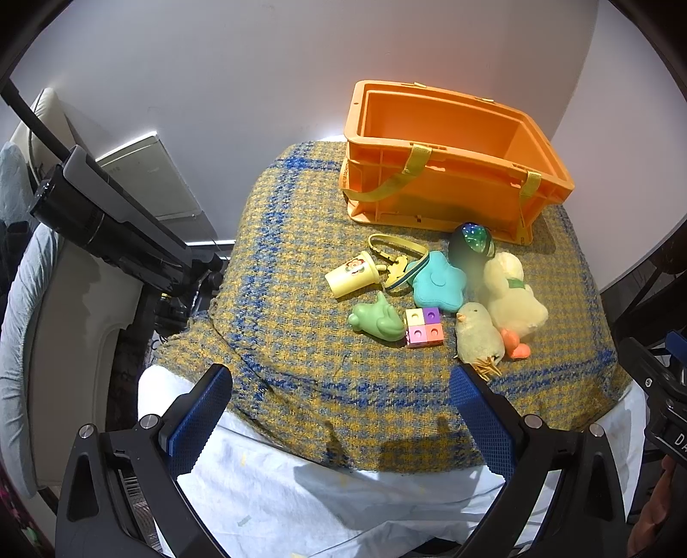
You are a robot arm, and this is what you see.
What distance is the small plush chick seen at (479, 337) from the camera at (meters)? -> 0.229 m
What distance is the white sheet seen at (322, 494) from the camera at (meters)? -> 0.185 m
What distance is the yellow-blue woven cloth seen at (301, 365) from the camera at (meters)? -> 0.261 m
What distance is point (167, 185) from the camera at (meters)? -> 0.518 m
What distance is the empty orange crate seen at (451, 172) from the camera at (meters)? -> 0.224 m
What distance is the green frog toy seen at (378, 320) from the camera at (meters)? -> 0.250 m
